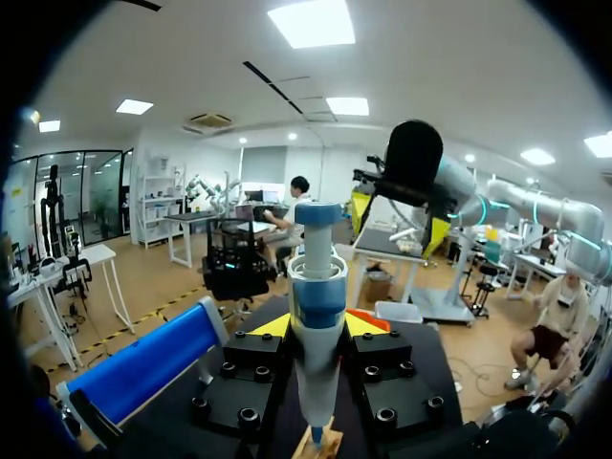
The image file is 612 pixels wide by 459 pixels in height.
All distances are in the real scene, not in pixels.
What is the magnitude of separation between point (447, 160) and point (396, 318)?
165.0cm

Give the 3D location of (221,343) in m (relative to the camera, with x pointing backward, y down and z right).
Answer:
(-0.270, 0.169, -0.151)

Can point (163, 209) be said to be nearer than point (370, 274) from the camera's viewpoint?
No

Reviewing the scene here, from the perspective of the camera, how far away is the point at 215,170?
516.3 centimetres

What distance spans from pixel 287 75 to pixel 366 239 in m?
2.163

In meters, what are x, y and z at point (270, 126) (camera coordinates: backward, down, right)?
(-3.661, -2.316, -0.935)

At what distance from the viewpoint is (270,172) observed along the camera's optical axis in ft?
18.896

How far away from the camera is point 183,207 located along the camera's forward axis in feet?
13.445

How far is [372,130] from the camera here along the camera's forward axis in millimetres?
3357

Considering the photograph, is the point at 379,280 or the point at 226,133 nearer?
the point at 379,280

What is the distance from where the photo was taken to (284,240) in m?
2.600

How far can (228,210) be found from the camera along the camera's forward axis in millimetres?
2746

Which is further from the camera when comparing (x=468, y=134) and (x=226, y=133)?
(x=226, y=133)

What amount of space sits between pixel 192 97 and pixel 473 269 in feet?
20.798

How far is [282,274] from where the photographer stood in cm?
291.4

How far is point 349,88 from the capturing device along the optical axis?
6.788 feet

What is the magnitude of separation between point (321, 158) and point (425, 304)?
14.657 ft
